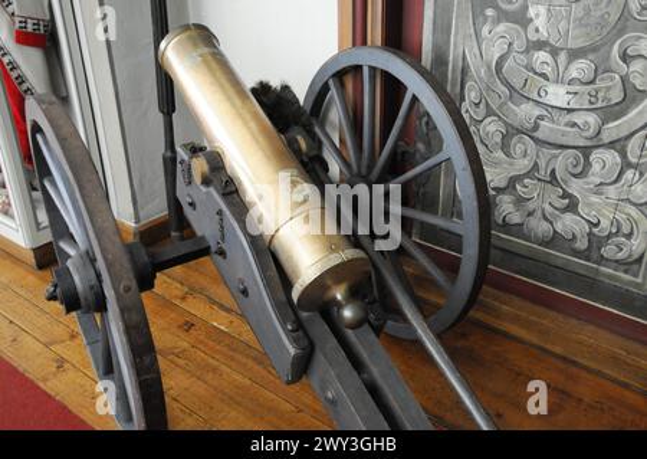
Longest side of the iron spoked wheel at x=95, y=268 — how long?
80 centimetres
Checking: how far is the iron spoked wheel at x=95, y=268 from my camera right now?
236 centimetres
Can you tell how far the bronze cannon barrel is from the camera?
248 centimetres
